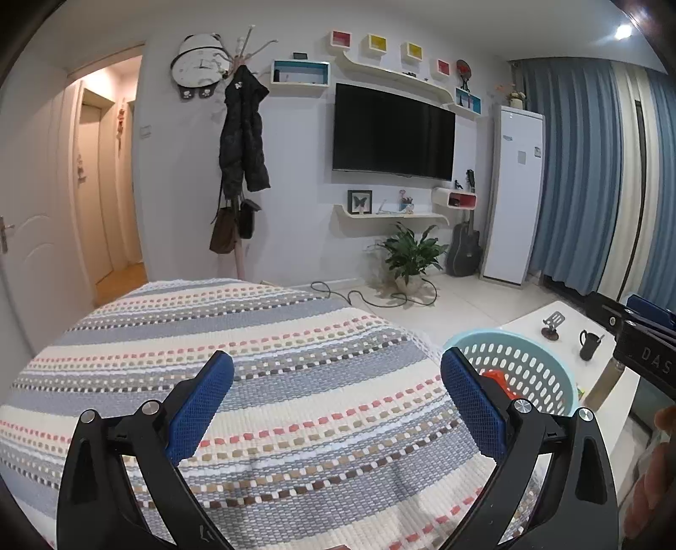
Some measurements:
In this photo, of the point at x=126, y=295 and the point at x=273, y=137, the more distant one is the point at x=273, y=137.
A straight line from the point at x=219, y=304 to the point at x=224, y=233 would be 3 feet long.
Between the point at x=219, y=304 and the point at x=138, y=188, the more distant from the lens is the point at x=138, y=188.
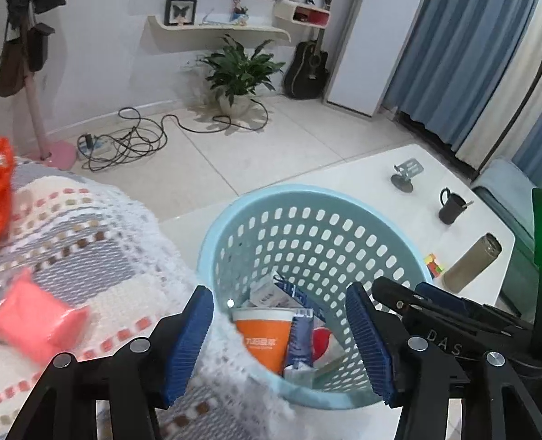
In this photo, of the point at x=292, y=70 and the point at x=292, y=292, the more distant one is the point at x=292, y=70.
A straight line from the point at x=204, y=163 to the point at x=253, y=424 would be 4 feet long.
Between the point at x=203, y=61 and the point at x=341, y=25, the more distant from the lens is the point at x=341, y=25.
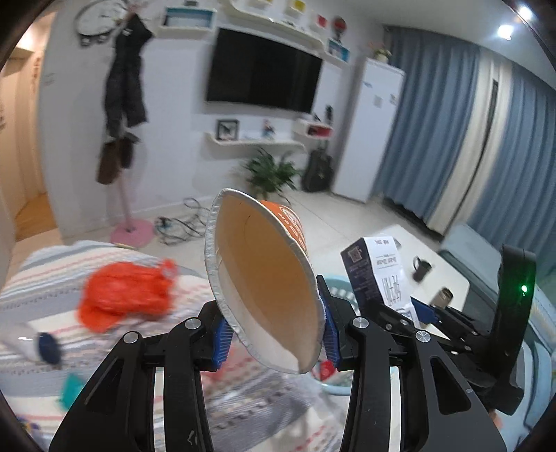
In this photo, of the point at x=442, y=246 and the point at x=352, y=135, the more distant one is the point at x=352, y=135.
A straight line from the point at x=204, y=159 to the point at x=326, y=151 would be 5 feet long.
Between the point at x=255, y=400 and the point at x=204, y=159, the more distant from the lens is the point at x=204, y=159.
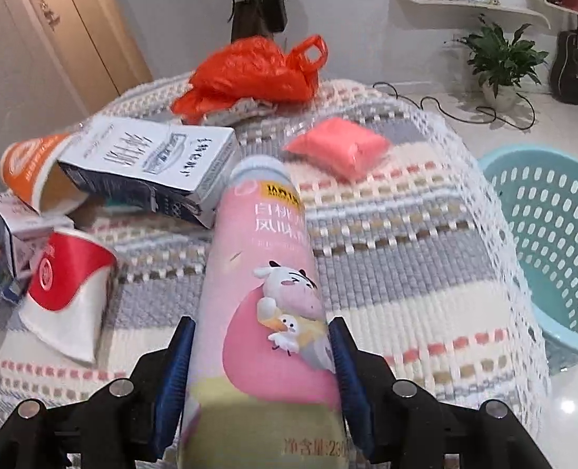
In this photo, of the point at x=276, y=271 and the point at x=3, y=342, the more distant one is the point at x=3, y=342.
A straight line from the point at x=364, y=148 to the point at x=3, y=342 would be 1 foot long.
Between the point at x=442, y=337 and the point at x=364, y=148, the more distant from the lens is the point at x=364, y=148.
